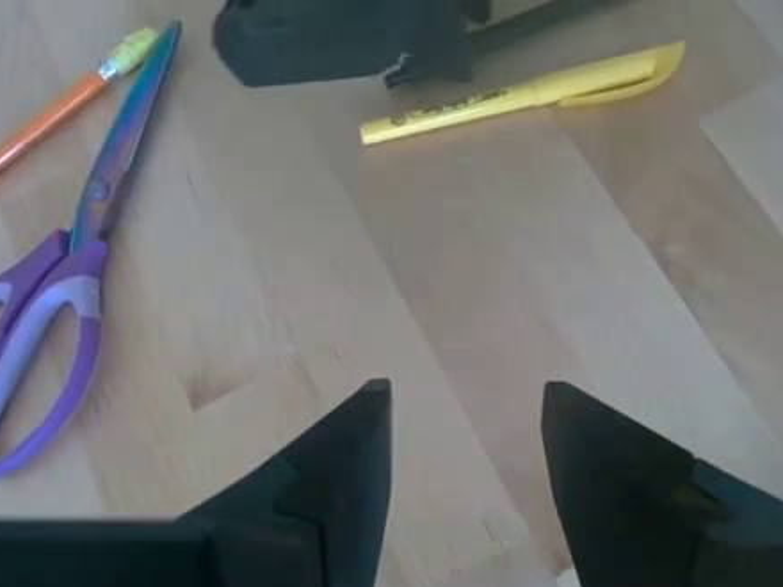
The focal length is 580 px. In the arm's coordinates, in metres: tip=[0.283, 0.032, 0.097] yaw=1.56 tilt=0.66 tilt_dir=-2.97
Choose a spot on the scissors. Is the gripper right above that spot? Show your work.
Scissors: at (52, 281)
Spot straight below the gripper: (482, 452)
Error right in the picture ~ -0.173 m
Error up in the picture ~ 0.066 m
Picture right, in the arm's axes = (cos(yaw), sin(yaw)) = (cos(1.56), sin(1.56)) = (0.011, 1.000)
Picture up, in the arm's axes = (-sin(yaw), cos(yaw)) = (-1.000, 0.011)
Move = error right * picture right + error up * picture up = -0.173 * (0.011, 1.000) + 0.066 * (-1.000, 0.011) = (-0.068, -0.172) m
Goal = tip + move = (0.283, 0.032) + (-0.068, -0.172) = (0.215, -0.140) m
Length of the move = sqrt((-0.068)**2 + (-0.172)**2) = 0.185 m
Lined up (within 0.02 m)? 0.185 >= 0.02, so no
